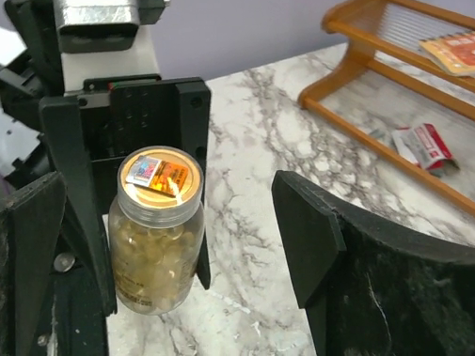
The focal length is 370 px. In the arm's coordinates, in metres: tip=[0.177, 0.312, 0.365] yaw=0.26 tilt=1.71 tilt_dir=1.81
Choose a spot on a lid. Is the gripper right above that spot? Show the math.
Lid: at (160, 178)
Going straight down, the gripper lands at: (176, 205)
Gap right in the image ≈ -0.006 m
Gap up in the image ≈ 0.013 m
Image right, in the arm's axes = (cos(yaw), sin(yaw)) = (cos(0.26), sin(0.26)) = (0.966, 0.257)
Image up, in the arm's axes = (-sin(yaw), cos(yaw)) = (-0.257, 0.966)
Move = gap right · image right + gap up · image up = -0.006 · (0.966, 0.257) + 0.013 · (-0.257, 0.966) = (-0.009, 0.011) m
Target = tip + move = (0.177, 0.312) + (-0.009, 0.011) = (0.168, 0.323) m
Length of the move = √((-0.009)² + 0.011²) = 0.014 m
Lined up (within 0.02 m)? 0.014 < 0.02, so yes
